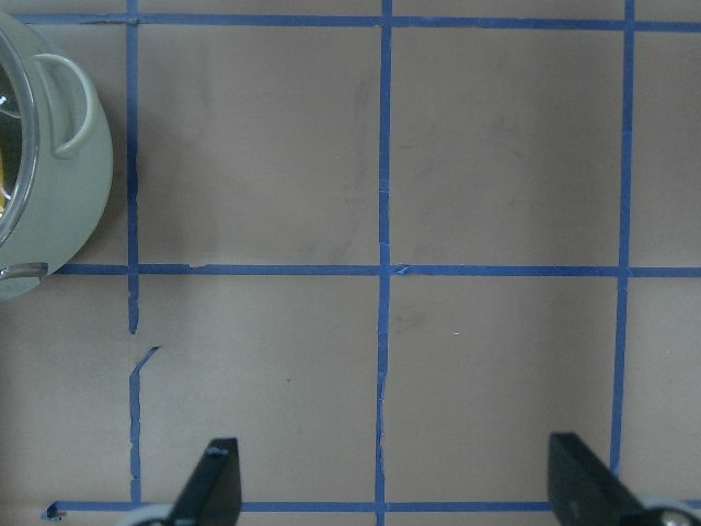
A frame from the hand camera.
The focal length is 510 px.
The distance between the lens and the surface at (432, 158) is 489 millimetres.
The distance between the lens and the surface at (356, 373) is 499 millimetres.
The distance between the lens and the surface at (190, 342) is 495 millimetres.
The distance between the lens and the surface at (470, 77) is 486 millimetres.
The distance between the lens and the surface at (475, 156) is 490 millimetres.
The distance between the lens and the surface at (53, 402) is 494 millimetres.
